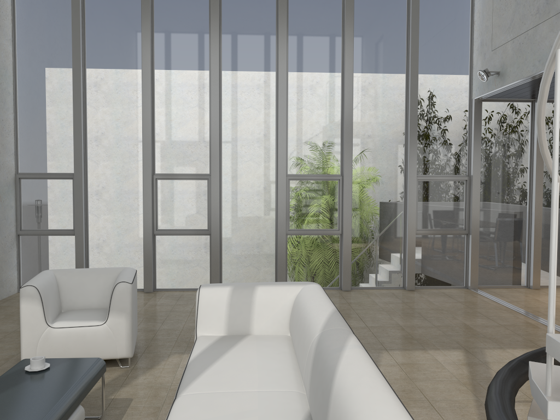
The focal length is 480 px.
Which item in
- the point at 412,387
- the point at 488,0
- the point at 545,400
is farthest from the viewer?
the point at 488,0

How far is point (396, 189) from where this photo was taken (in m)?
6.88

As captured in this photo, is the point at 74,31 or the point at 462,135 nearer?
the point at 74,31

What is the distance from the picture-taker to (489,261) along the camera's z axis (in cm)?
700

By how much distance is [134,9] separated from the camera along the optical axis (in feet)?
21.5

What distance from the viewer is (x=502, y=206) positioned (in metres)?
6.97

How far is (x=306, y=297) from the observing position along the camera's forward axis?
3.29 metres

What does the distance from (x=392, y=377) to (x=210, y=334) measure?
1425 millimetres

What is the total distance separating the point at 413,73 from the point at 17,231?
5829 millimetres

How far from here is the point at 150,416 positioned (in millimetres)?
3049

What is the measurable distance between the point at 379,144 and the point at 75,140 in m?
4.16

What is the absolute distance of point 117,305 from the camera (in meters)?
3.80

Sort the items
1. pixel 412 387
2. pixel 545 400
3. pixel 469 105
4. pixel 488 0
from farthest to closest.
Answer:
pixel 469 105
pixel 488 0
pixel 412 387
pixel 545 400

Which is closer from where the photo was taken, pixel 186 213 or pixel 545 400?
pixel 545 400

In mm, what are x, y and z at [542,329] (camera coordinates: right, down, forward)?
(2687, 1225, 4970)

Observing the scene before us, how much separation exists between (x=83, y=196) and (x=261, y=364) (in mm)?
4585

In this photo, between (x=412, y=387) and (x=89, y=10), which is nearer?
(x=412, y=387)

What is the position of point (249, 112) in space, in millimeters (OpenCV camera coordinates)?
(-428, -1344, 6713)

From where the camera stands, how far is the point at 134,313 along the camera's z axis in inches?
157

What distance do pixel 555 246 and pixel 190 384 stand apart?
76.3 inches

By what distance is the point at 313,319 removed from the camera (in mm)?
2786

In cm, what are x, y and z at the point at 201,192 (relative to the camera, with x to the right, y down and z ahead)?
(-109, -25, 672)

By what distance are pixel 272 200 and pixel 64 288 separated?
3.23 m
